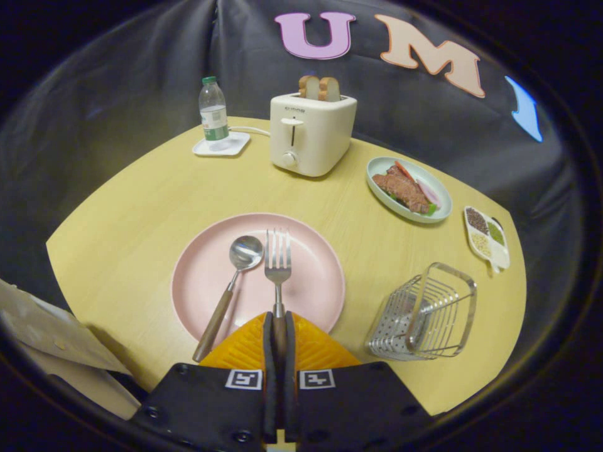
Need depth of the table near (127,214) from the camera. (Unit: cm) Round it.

31cm.

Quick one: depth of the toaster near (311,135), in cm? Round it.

I'd estimate 32cm.

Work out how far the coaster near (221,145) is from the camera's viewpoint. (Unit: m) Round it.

About 0.46m.

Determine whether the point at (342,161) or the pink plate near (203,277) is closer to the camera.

Going with the pink plate near (203,277).

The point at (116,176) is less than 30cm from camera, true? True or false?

false

